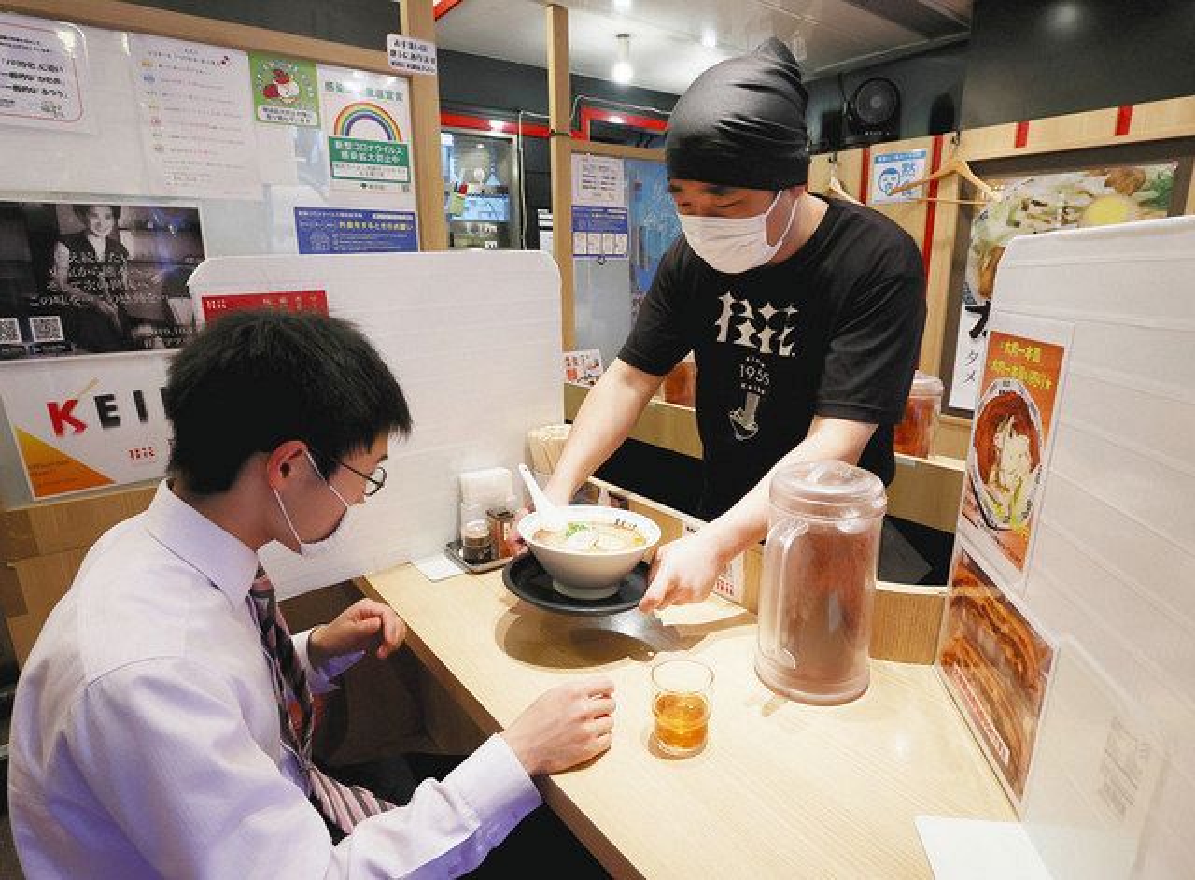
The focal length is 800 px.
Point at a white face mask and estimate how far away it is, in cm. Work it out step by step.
Position in the image: (734, 240)
Opposite edges: (689, 241), (787, 234)
Apparent span = sqrt((787 - 689)^2 + (241 - 234)^2) = 98 px
Real span ≈ 14.9 cm
Distance = focal length * real span / apparent span = 800 * 14.9 / 98 = 121.6 cm
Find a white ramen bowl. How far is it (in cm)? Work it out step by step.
Position in the image: (589, 563)
Opposite edges: (536, 557), (658, 542)
Apparent span = sqrt((658 - 536)^2 + (557 - 542)^2) = 123 px
Real span ≈ 16.3 cm
Distance = focal length * real span / apparent span = 800 * 16.3 / 123 = 106.0 cm
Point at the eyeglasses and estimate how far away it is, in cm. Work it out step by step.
Position in the image: (368, 477)
Opposite edges: (322, 454), (383, 484)
Apparent span = sqrt((383 - 322)^2 + (484 - 454)^2) = 68 px
Real span ≈ 8.1 cm
Distance = focal length * real span / apparent span = 800 * 8.1 / 68 = 95.3 cm
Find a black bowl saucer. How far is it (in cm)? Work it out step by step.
Position in the image: (561, 604)
Opposite edges: (503, 580), (641, 596)
Apparent span = sqrt((641 - 503)^2 + (596 - 580)^2) = 139 px
Real span ≈ 19.6 cm
Distance = focal length * real span / apparent span = 800 * 19.6 / 139 = 112.8 cm
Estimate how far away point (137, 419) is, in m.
1.560
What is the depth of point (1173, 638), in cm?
58.5
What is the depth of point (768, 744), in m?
0.873
